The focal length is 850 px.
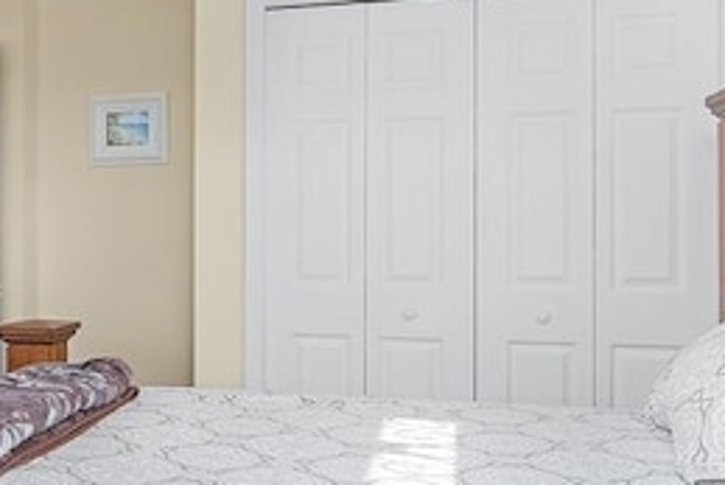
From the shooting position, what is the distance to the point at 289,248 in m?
3.45

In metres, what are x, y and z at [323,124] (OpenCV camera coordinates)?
(-0.17, -0.47, 3.44)

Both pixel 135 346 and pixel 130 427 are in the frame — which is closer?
pixel 130 427

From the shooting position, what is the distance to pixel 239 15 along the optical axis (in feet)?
11.3

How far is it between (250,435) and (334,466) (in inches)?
12.6

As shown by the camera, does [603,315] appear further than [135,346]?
No

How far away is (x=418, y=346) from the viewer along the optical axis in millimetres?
3422

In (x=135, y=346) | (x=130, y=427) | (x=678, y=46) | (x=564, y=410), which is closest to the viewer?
(x=130, y=427)

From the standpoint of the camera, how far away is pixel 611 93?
130 inches

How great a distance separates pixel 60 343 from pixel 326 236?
1.28m

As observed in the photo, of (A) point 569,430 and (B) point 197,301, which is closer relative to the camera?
(A) point 569,430

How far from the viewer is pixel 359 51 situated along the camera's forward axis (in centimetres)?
341

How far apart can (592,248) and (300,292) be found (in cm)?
108

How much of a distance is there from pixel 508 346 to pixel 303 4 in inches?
60.3

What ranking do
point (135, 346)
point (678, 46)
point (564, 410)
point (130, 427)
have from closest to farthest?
point (130, 427) → point (564, 410) → point (678, 46) → point (135, 346)

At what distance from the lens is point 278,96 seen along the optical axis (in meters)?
3.44

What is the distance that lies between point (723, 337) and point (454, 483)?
83 cm

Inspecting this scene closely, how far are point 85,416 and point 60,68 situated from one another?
8.70 ft

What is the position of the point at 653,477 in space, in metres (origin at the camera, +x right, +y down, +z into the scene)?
(0.53, 0.44, 1.78)

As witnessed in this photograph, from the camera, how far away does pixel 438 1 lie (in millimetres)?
3380

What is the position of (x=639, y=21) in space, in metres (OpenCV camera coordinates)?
(0.95, -0.79, 3.28)

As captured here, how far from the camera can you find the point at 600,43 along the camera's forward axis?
3.30 metres

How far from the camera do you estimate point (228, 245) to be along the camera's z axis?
11.4ft
